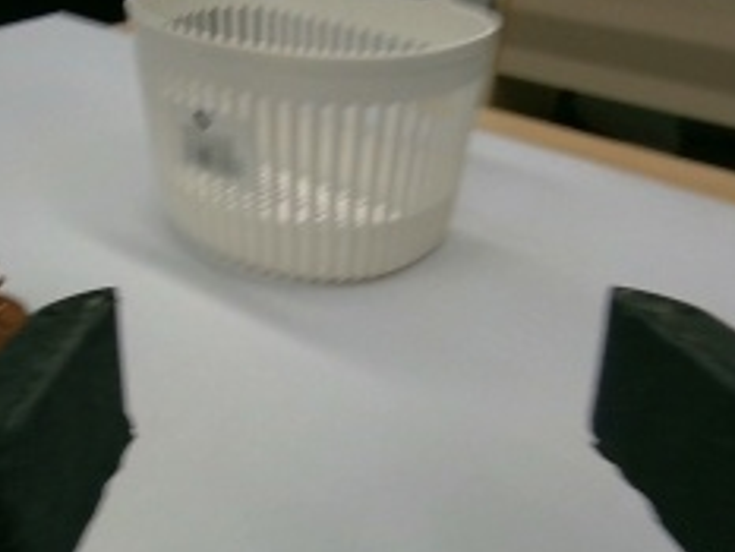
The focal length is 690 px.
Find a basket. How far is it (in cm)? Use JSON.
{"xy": [313, 115], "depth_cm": 24.7}
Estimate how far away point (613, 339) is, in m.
0.092
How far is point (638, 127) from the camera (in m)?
1.742
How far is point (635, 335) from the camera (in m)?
0.087
